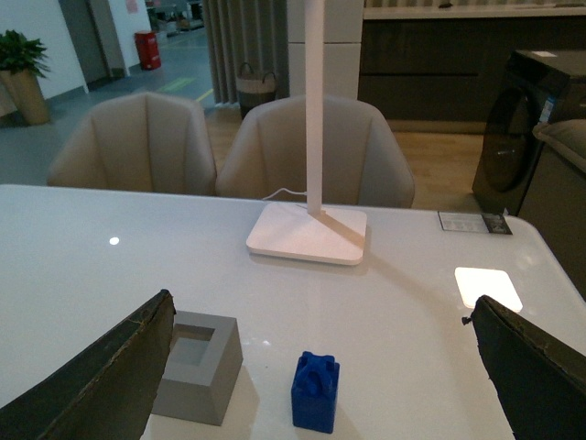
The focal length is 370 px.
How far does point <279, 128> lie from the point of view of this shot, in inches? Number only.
36.7
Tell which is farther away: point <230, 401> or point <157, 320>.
point <230, 401>
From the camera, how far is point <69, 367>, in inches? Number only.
2.8
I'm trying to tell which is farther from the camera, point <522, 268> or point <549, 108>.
point <549, 108>
